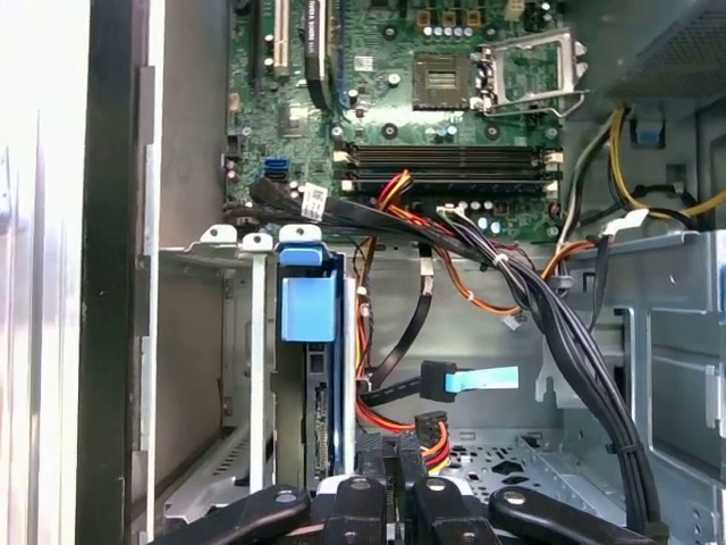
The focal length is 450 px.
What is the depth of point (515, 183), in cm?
29.6
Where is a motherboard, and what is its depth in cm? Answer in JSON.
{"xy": [352, 93], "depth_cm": 32.3}
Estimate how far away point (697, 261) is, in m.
0.19
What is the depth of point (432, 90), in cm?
32.8
